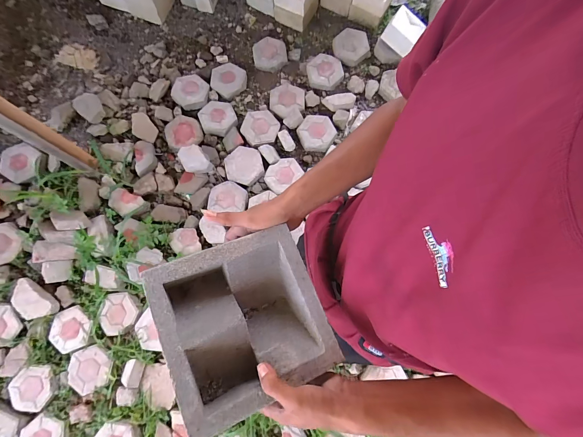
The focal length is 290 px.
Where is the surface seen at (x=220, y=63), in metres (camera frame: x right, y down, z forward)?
(-0.423, -0.917, 1.732)

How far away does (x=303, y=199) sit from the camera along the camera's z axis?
16.72 inches

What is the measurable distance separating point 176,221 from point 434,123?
148.8 cm

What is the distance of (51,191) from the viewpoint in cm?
147.5

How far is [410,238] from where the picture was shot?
0.26m

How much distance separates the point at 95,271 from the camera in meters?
1.44

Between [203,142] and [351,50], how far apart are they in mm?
1067

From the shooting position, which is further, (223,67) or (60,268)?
(223,67)

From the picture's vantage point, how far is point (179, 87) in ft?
5.36

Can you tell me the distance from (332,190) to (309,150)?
4.106ft

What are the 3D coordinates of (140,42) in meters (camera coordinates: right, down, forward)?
(-0.902, -1.049, 1.742)

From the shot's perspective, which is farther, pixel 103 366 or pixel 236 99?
pixel 236 99

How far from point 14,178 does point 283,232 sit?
178.5 centimetres

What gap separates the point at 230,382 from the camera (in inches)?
15.16

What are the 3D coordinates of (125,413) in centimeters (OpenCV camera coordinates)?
(-75.7, 89.2, 133.2)

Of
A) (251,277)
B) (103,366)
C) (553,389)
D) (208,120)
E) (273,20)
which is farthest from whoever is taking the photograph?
(273,20)

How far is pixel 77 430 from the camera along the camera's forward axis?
4.356ft

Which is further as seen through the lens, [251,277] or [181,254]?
[181,254]

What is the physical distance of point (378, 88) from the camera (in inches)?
68.55

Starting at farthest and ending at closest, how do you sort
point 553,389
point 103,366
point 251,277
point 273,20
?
point 273,20, point 103,366, point 251,277, point 553,389

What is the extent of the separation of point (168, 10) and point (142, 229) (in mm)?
1356

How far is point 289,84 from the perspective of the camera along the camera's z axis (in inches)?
67.84

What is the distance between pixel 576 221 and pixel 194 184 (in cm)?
158.5
